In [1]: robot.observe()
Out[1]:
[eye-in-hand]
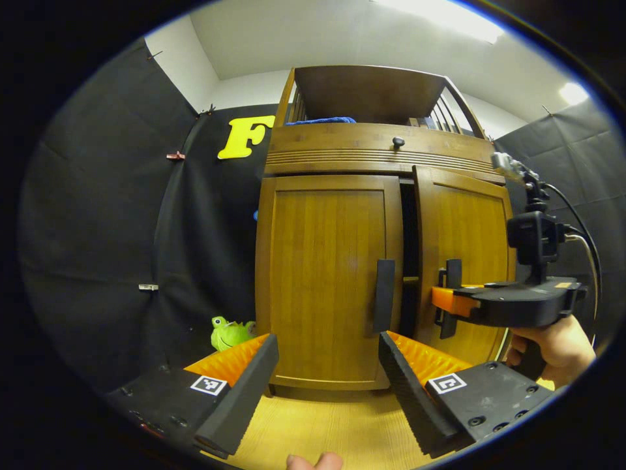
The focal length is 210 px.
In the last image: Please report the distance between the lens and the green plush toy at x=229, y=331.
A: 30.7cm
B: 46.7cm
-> B
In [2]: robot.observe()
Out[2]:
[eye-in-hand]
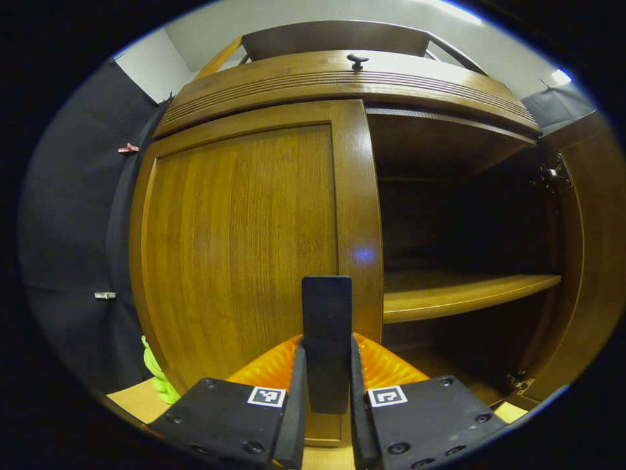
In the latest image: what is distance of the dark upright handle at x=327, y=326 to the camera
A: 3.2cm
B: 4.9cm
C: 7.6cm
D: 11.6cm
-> D
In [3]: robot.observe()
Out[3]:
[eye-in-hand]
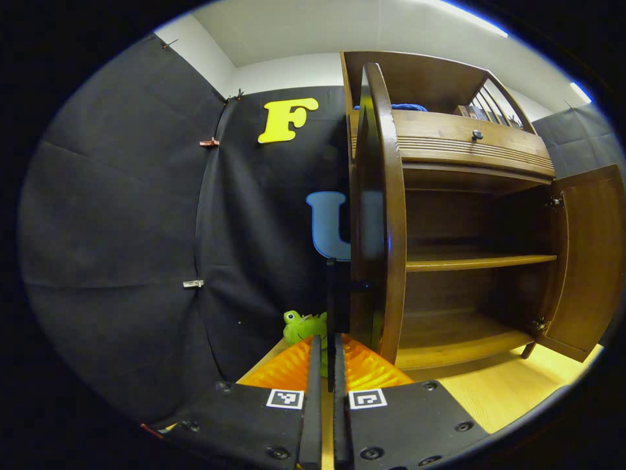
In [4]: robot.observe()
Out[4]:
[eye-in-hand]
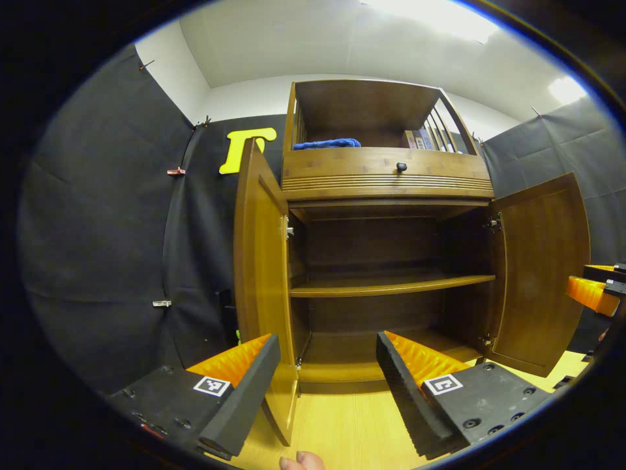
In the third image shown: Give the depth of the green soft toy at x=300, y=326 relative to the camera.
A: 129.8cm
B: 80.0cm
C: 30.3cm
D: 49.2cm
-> D
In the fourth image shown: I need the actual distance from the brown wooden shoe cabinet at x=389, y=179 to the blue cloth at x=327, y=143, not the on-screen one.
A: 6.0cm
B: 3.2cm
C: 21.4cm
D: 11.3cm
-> C
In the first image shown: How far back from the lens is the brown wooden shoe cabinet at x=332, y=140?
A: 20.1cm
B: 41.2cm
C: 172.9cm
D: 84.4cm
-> B
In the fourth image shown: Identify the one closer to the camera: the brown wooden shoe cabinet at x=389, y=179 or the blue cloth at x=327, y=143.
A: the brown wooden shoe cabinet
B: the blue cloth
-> A
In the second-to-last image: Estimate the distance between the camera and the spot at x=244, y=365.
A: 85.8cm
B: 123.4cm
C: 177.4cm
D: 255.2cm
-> A
